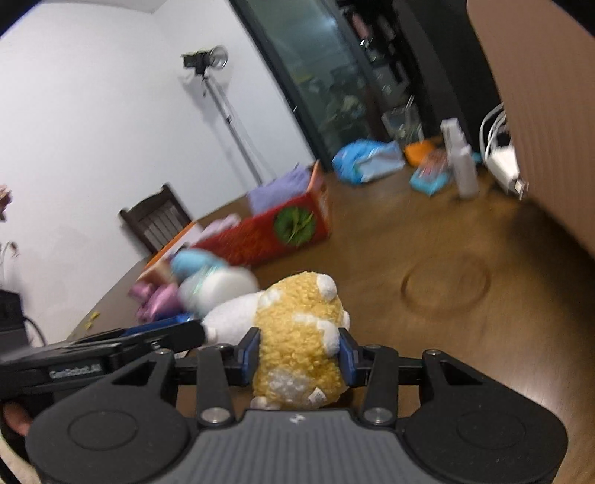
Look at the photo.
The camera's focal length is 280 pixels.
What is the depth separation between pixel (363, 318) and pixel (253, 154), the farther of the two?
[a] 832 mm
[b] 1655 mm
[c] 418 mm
b
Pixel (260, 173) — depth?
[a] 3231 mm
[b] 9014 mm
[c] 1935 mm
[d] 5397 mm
c
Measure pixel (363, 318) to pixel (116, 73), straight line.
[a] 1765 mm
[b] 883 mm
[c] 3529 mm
a
